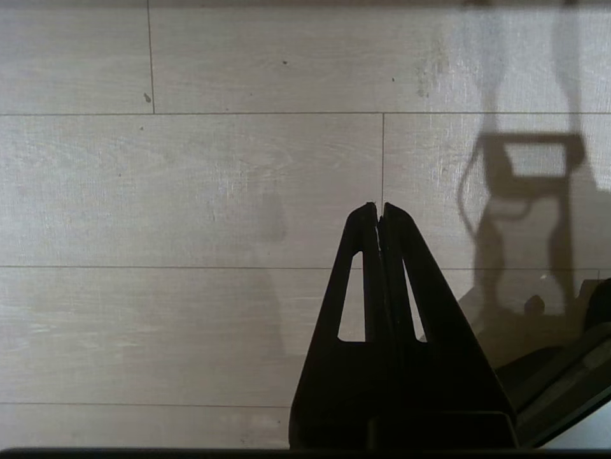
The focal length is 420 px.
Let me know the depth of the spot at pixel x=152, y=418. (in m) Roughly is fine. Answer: 0.60 m
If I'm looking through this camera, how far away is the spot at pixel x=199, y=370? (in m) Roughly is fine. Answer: 0.58 m
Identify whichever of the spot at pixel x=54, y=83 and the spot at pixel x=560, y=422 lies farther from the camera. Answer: the spot at pixel x=54, y=83
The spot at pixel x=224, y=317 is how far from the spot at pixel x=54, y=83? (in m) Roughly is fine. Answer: 0.36 m
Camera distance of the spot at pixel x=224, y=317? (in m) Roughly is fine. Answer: 0.56 m
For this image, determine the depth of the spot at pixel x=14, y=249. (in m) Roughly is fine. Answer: 0.58 m
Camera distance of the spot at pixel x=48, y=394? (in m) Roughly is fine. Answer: 0.61 m
